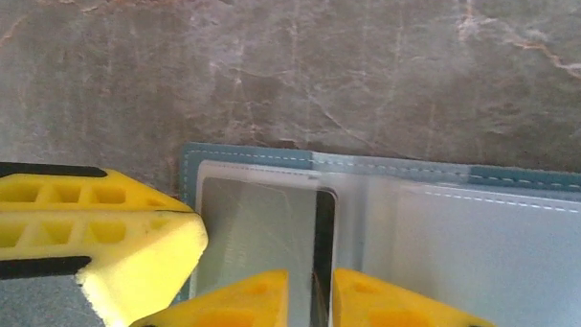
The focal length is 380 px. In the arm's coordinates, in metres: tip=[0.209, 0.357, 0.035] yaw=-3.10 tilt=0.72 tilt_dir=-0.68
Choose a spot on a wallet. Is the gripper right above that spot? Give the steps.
Wallet: at (498, 235)
Where the gripper would land: (342, 268)
Gap right in the picture ~ 0.040 m
Gap up in the picture ~ 0.014 m
Picture right, in the arm's axes = (cos(yaw), sin(yaw)) = (cos(-3.10), sin(-3.10)) = (-0.999, -0.042)
Picture up, in the arm's axes = (-sin(yaw), cos(yaw)) = (0.042, -0.999)
Move = gap right * picture right + gap up * picture up = 0.040 * (-0.999, -0.042) + 0.014 * (0.042, -0.999) = (-0.039, -0.016) m
Target = tip + move = (0.209, 0.357) + (-0.039, -0.016) = (0.170, 0.341) m
Distance to move = sqrt((-0.039)**2 + (-0.016)**2) = 0.042 m
Lined up (within 0.02 m)? 0.042 >= 0.02, so no
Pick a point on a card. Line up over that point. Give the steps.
Card: at (324, 235)
Where the gripper would land: (342, 268)
Gap right in the picture ~ -0.007 m
Gap up in the picture ~ 0.009 m
Picture right, in the arm's axes = (cos(yaw), sin(yaw)) = (cos(-3.10), sin(-3.10)) = (-0.999, -0.042)
Picture up, in the arm's axes = (-sin(yaw), cos(yaw)) = (0.042, -0.999)
Move = gap right * picture right + gap up * picture up = -0.007 * (-0.999, -0.042) + 0.009 * (0.042, -0.999) = (0.007, -0.009) m
Target = tip + move = (0.209, 0.357) + (0.007, -0.009) = (0.216, 0.348) m
Distance to move = sqrt(0.007**2 + (-0.009)**2) = 0.011 m
Lined up to begin with (within 0.02 m)? 0.011 < 0.02, so yes
